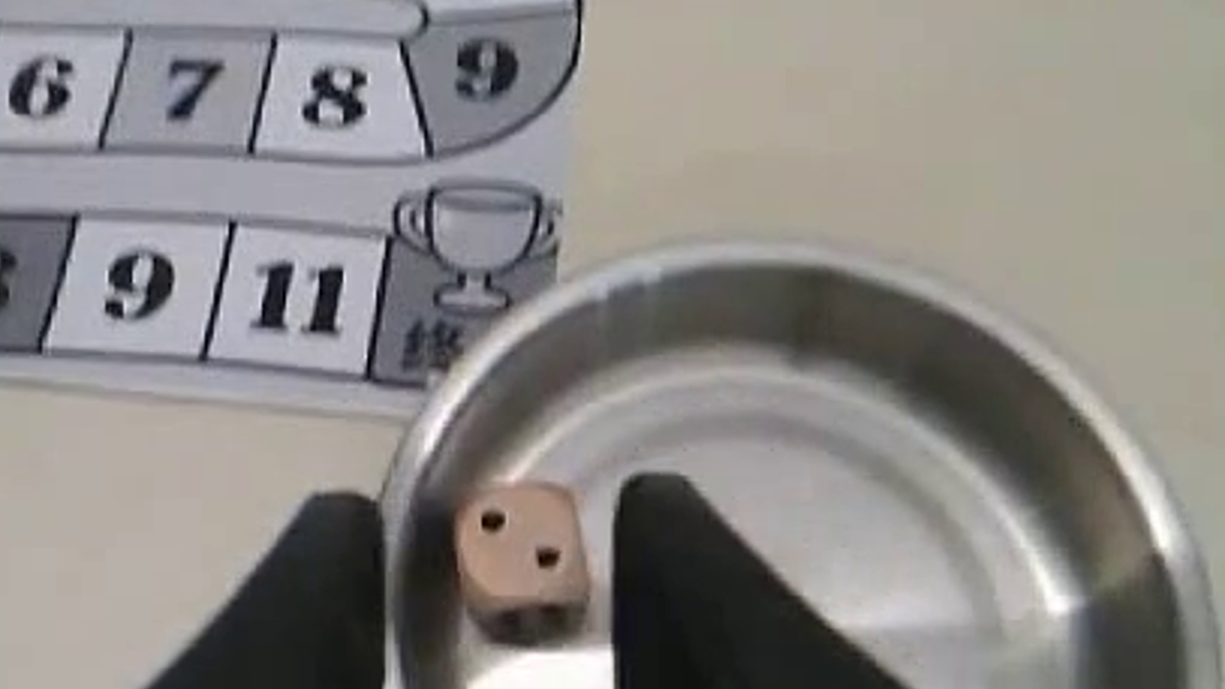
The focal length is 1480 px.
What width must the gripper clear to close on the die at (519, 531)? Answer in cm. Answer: 2.9 centimetres
